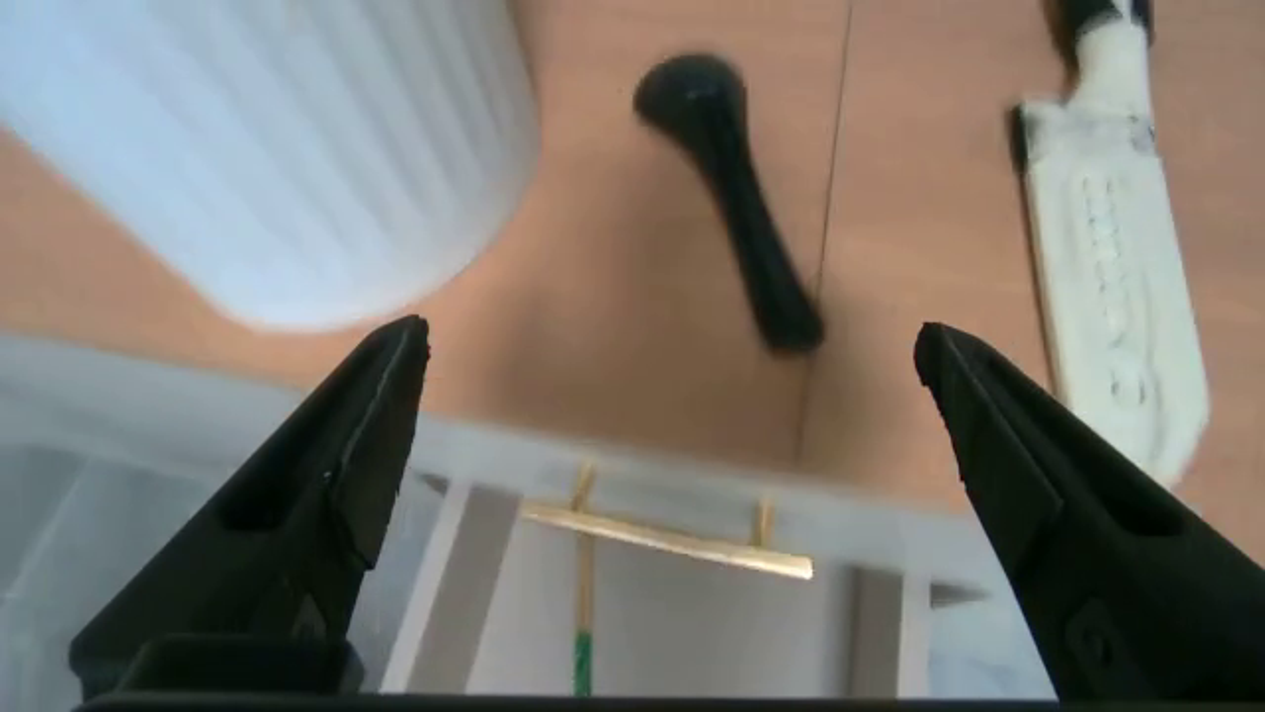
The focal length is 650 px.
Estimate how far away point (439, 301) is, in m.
0.24
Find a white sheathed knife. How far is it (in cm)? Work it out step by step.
Location: (1111, 218)
Edges: (1035, 262), (1177, 238)
Span in the image = √((1177 - 1035)² + (262 - 238)²) = 144 px
Real span ≈ 5.0 cm
Distance = focal length × real span / span in the image = 650 × 5.0 / 144 = 22.6 cm
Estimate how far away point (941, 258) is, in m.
0.24
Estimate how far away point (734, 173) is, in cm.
23.6
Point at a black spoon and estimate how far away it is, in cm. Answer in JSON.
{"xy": [732, 198], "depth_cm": 23.5}
